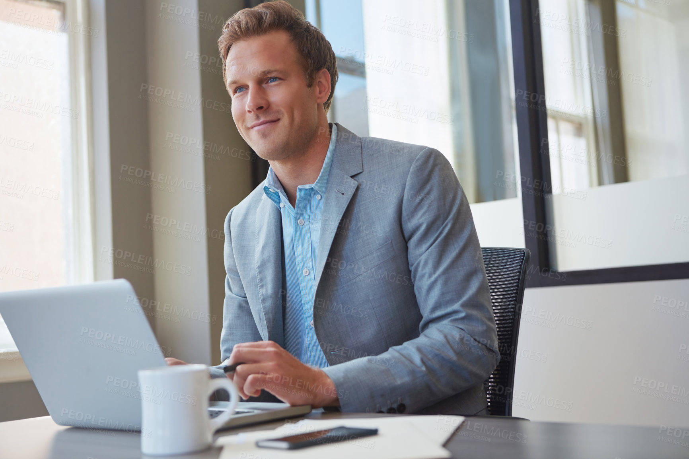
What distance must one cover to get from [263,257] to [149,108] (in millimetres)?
2021

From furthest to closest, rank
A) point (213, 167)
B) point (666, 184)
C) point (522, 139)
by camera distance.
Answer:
point (213, 167), point (522, 139), point (666, 184)

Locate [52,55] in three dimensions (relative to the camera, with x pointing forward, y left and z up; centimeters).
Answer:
(321, 152, 90)

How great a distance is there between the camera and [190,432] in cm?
73

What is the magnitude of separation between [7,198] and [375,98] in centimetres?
183

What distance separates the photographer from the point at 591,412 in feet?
6.75

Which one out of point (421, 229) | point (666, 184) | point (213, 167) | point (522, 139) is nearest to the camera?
point (421, 229)

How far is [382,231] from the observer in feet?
4.57

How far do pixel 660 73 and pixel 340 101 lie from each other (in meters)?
1.45

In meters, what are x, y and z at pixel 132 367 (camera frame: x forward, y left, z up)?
(0.85, 0.29, -0.19)

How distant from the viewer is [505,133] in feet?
7.79

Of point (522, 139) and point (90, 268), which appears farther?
point (90, 268)

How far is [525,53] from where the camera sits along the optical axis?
229 centimetres

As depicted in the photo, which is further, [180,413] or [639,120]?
[639,120]

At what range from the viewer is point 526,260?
1356mm

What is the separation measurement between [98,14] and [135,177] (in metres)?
0.85

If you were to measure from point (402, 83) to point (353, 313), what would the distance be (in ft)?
5.25

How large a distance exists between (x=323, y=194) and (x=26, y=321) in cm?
80

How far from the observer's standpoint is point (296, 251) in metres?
1.54

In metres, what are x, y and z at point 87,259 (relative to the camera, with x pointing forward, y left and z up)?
(3.15, 1.31, -0.15)

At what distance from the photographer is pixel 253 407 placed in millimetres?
1038

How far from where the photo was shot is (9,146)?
9.89ft

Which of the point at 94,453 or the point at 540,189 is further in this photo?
the point at 540,189
